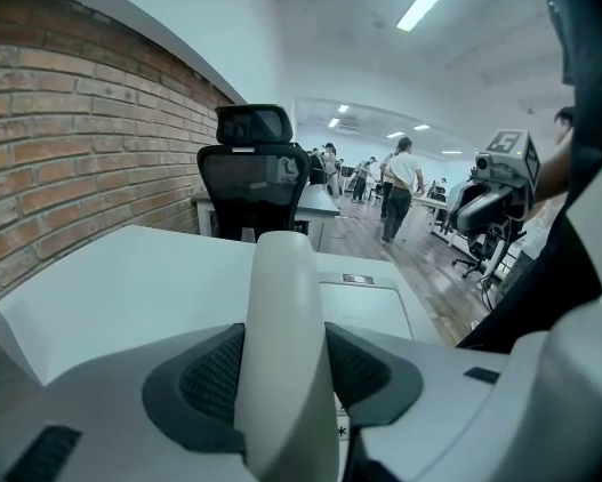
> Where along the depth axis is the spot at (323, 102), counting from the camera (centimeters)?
237.8
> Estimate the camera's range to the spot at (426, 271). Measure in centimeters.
197.4
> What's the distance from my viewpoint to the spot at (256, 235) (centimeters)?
83.9
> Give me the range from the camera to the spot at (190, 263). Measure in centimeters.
31.2
